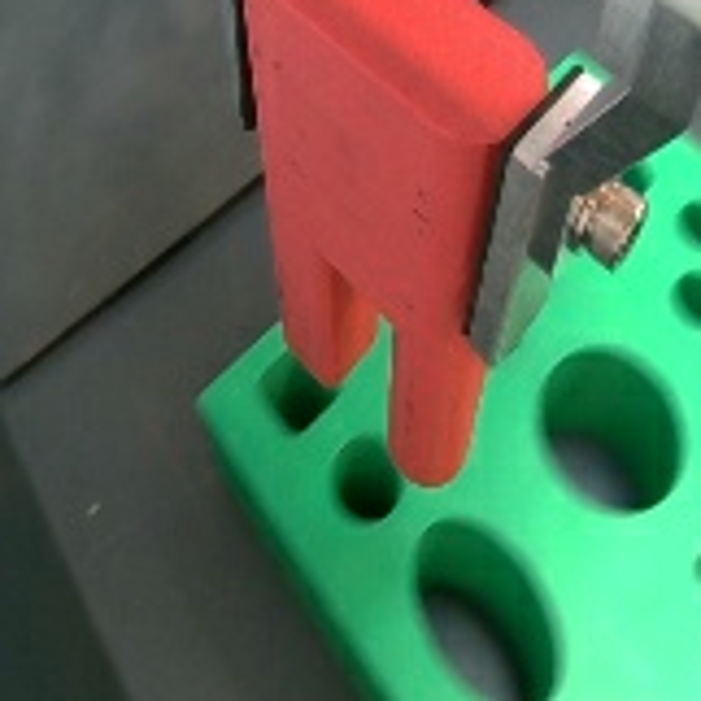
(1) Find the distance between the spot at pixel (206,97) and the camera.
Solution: 35.8 cm
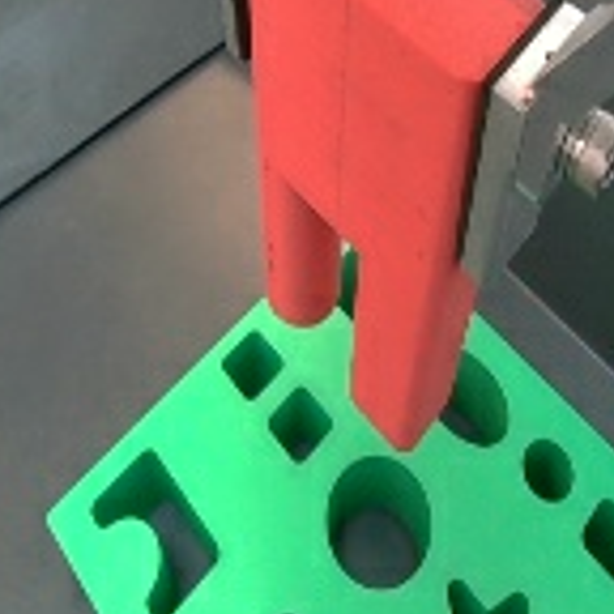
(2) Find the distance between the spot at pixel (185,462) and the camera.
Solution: 35.2 cm
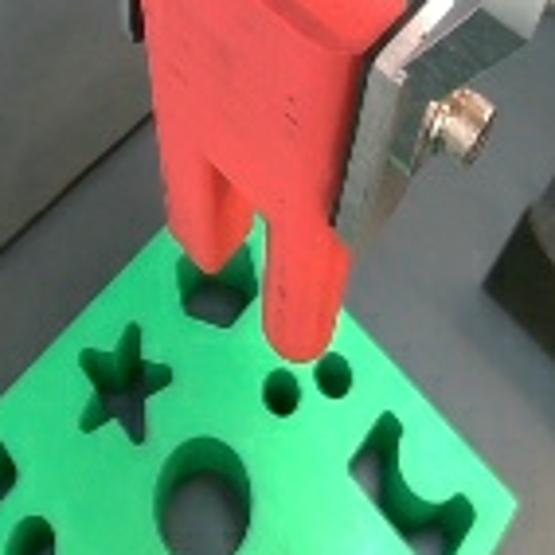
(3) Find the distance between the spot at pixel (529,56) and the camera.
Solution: 54.2 cm
